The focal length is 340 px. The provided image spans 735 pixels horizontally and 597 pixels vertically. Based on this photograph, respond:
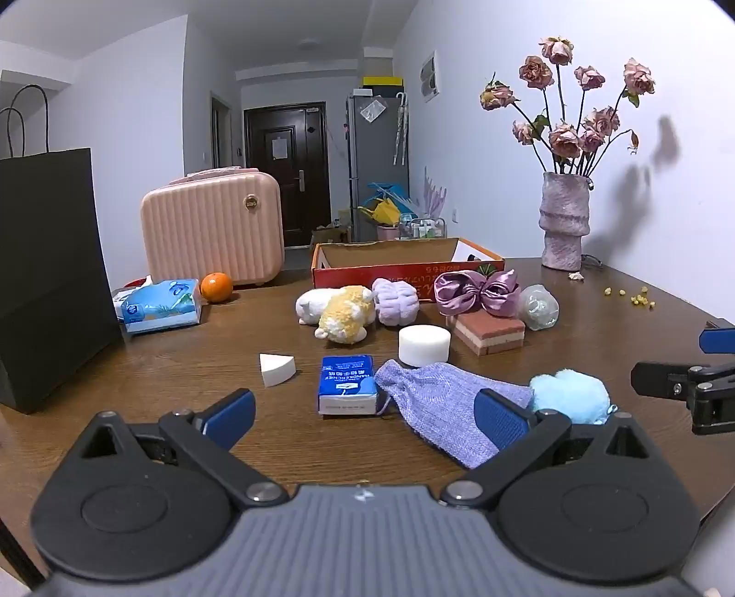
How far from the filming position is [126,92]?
206.8 centimetres

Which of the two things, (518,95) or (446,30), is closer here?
(518,95)

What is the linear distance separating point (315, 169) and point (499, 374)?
16.081 feet

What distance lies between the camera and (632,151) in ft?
1.855

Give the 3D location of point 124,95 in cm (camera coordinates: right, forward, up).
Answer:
(-217.6, 207.1, 191.5)

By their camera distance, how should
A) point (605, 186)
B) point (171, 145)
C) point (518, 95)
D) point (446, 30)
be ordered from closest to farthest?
point (605, 186) < point (518, 95) < point (446, 30) < point (171, 145)

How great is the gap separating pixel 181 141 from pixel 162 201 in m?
2.400

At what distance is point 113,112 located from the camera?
2109 mm

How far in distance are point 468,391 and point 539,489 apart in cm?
22.6

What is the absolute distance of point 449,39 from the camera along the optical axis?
1656 mm

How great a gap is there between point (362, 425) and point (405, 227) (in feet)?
7.356

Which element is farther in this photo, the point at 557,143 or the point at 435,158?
the point at 435,158

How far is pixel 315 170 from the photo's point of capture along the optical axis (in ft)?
15.489

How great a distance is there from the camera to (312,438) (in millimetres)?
287

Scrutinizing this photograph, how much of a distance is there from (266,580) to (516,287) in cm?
44.7

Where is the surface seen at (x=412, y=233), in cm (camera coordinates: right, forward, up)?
(31.8, 229.3, 50.4)

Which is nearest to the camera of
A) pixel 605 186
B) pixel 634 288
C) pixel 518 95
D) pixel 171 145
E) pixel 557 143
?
pixel 557 143

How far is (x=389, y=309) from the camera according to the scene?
0.473m

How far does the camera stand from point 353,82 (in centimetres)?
422.9

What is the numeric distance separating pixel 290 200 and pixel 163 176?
2.509 metres

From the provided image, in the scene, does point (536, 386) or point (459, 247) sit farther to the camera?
point (459, 247)

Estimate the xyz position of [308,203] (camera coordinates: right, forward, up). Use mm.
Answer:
(-836, 4881, 1541)

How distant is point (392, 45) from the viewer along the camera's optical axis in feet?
10.083
